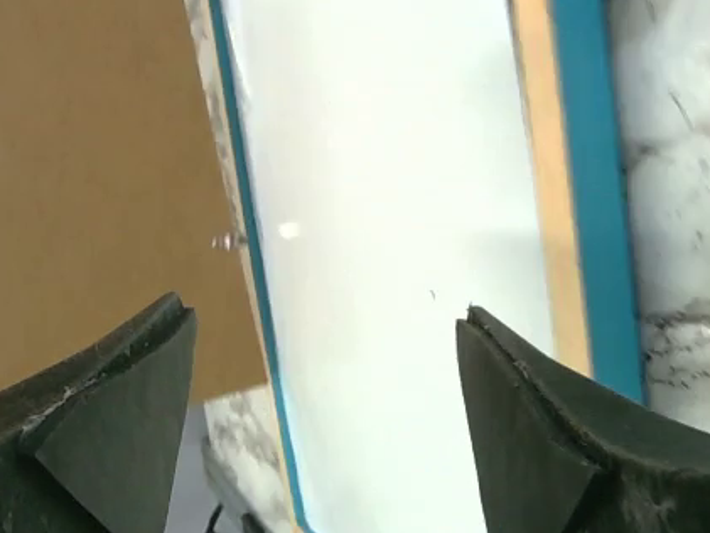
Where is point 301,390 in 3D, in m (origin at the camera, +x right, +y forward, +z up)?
(-0.041, 0.502, -0.093)

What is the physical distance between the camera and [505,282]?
25.9 centimetres

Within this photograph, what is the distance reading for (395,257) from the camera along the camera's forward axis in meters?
0.333

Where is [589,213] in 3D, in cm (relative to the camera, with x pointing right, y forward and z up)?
(6.8, 19.2, 1.6)

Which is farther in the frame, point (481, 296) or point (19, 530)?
point (481, 296)

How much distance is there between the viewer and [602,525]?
0.066 m

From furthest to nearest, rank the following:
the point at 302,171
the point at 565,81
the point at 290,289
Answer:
1. the point at 290,289
2. the point at 302,171
3. the point at 565,81

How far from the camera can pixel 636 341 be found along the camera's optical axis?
0.664 ft

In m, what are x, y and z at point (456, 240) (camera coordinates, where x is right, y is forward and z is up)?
(0.043, 0.283, 0.011)

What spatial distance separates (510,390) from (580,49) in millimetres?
126

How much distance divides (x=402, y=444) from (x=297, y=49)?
237mm

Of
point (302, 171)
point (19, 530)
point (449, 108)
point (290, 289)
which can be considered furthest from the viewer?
point (290, 289)

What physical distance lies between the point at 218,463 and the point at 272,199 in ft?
1.562

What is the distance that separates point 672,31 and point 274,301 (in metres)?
0.386

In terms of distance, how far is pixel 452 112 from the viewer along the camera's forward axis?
0.268 m

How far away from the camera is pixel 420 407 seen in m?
0.340

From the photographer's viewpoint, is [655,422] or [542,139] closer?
[655,422]

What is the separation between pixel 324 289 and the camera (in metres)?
0.423

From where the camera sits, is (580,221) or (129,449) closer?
(129,449)

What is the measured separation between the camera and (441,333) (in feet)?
1.011

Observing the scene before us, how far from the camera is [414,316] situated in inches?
12.94

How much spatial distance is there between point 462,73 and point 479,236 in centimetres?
6.5
